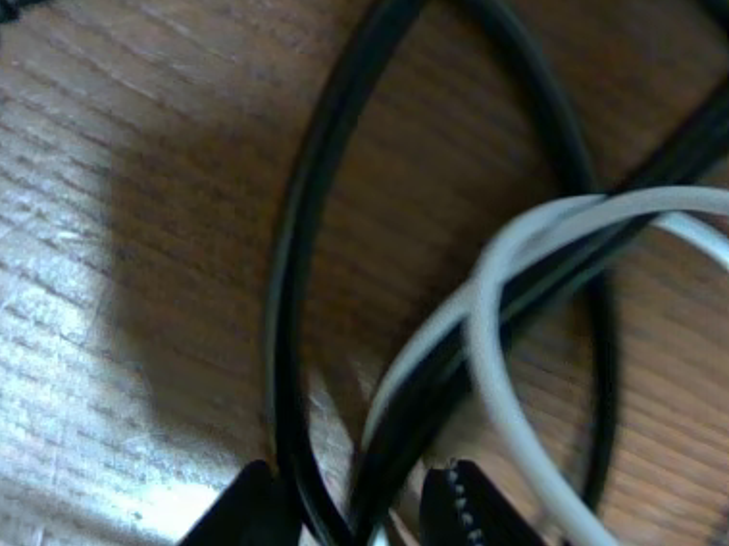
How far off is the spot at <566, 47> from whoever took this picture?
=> Estimated at 3.5 inches.
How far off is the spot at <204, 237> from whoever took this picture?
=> Estimated at 3.5 inches.
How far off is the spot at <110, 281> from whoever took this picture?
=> Estimated at 3.5 inches.
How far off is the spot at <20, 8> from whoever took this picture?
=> Estimated at 3.0 inches.
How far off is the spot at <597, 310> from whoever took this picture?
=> Estimated at 4.0 inches.
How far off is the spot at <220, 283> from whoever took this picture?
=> Estimated at 3.6 inches.
